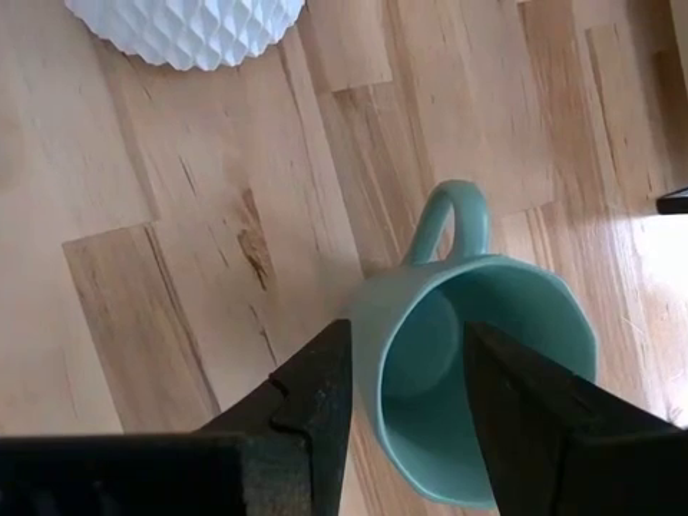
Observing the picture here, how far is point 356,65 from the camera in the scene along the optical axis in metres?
0.246

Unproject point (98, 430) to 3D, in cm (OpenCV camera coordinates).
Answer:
(-11.4, 8.0, 22.1)

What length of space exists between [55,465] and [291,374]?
0.042m

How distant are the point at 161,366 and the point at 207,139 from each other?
0.112 metres

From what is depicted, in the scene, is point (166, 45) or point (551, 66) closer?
point (166, 45)

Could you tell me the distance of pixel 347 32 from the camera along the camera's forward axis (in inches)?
9.64

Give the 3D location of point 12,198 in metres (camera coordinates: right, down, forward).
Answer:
(-0.146, -0.026, 0.211)

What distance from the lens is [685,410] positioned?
30.2 centimetres

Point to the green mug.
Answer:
(532,318)

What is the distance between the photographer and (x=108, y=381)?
0.221 metres

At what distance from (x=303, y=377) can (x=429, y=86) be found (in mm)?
222

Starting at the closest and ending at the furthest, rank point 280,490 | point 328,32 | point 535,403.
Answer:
point 280,490 → point 535,403 → point 328,32

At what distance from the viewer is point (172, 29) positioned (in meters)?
0.181

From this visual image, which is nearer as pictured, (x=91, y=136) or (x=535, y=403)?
(x=535, y=403)

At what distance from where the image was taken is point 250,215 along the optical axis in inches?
9.26

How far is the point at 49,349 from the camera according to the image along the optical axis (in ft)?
0.707

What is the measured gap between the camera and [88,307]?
0.219 meters

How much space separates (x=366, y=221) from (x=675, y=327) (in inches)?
8.98
